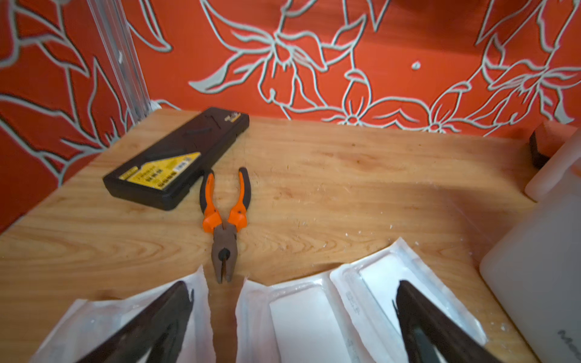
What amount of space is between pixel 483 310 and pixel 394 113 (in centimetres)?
42.9

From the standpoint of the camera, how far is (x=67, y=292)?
17.0 cm

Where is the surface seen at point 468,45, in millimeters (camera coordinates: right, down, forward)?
(385, -269, 448)

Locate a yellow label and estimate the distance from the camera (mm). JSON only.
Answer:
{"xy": [162, 171], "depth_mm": 262}

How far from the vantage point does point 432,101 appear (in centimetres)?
51.1

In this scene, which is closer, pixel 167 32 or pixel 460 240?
pixel 460 240

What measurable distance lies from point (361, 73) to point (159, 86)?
45.2 cm

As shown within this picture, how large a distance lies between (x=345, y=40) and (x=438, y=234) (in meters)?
0.382

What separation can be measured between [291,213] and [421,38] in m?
0.457

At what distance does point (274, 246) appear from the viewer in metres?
0.223

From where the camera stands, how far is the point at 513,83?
49.9 centimetres

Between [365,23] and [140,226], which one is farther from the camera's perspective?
[365,23]

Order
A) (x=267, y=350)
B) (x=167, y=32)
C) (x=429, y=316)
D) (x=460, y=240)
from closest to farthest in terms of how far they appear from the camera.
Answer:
(x=429, y=316), (x=267, y=350), (x=460, y=240), (x=167, y=32)

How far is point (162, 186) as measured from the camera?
0.240m

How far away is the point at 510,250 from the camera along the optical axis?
19.5 cm

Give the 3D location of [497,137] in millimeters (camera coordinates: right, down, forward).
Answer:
(532, -93, 531)

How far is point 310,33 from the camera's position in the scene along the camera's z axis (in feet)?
1.361

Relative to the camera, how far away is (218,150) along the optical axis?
331 mm
